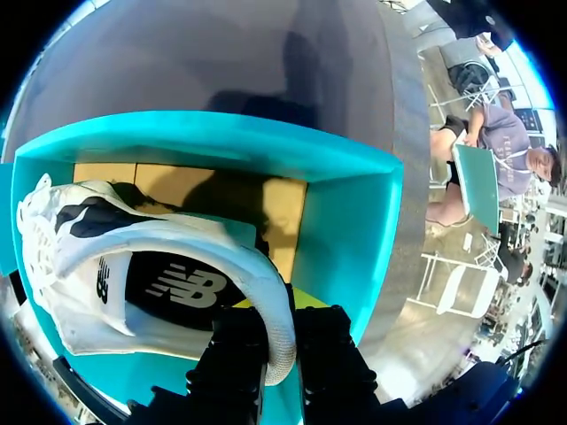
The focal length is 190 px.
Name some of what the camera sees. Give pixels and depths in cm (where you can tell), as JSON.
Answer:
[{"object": "shoebox wall", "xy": [345, 230], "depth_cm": 12.3}, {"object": "shoe", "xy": [160, 266]}]

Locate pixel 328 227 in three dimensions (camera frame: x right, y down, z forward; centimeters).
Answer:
(3.8, 0.9, 15.1)

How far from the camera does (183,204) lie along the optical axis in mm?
187

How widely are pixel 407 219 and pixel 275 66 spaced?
1.000ft

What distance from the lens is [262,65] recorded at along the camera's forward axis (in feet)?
0.610

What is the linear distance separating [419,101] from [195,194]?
1.400 ft

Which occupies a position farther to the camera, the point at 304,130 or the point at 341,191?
the point at 341,191

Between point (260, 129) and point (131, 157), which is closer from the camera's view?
point (260, 129)

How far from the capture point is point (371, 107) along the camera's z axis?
22.3 cm

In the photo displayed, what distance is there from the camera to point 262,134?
0.225 feet

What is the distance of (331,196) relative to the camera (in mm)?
152

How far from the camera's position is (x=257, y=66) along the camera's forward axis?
18.5cm

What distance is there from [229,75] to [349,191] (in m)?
0.204

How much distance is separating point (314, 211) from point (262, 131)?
0.125m

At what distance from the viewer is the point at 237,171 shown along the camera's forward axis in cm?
18.8

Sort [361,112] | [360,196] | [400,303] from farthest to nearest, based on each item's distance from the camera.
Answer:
[400,303] → [361,112] → [360,196]

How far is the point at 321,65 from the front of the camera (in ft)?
0.657

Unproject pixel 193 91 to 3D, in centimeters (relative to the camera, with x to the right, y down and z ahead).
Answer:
(-10.9, -15.4, 17.4)
